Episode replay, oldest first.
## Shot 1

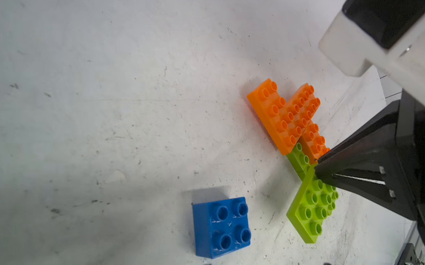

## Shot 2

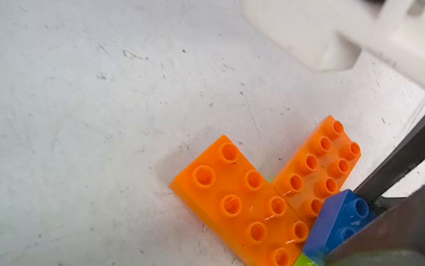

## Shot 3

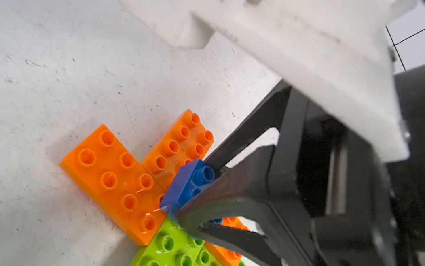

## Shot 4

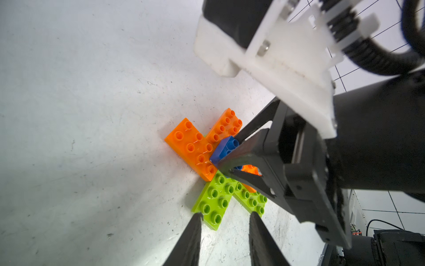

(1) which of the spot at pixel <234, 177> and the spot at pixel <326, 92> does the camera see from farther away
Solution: The spot at pixel <234, 177>
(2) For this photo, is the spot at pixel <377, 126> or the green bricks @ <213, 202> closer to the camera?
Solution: The spot at pixel <377, 126>
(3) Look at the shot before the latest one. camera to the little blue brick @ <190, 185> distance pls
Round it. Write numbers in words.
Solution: Fifteen centimetres
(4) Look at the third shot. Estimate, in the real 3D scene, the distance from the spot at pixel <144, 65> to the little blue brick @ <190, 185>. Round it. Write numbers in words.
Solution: Eleven centimetres
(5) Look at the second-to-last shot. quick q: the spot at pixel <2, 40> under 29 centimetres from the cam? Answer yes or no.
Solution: Yes
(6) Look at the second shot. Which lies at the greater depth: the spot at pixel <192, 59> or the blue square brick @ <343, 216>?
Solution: The spot at pixel <192, 59>
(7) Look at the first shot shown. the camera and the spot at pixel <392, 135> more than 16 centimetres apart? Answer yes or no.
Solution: No
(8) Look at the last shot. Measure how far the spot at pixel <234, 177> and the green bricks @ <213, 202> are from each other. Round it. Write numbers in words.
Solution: Three centimetres
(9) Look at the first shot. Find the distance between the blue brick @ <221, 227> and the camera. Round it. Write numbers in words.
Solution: Thirteen centimetres
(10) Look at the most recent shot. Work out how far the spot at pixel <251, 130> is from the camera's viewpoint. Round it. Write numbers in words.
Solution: Fifteen centimetres
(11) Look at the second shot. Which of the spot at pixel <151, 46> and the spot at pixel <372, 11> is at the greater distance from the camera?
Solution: The spot at pixel <151, 46>
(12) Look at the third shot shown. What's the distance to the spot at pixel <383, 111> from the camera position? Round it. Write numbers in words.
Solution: Seven centimetres
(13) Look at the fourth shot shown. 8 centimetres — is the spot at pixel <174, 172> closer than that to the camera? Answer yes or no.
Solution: No
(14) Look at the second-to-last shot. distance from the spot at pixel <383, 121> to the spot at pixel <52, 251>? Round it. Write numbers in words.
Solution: Fifteen centimetres
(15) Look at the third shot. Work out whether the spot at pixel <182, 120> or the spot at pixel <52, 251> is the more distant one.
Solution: The spot at pixel <182, 120>
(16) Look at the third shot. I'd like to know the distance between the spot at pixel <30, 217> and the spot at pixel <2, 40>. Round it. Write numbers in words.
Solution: Nine centimetres
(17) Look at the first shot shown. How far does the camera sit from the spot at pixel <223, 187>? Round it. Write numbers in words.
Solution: Sixteen centimetres
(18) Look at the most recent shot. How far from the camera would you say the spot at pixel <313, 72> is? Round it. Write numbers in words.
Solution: Eight centimetres
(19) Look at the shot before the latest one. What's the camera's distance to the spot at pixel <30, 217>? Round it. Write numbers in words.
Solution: Twelve centimetres
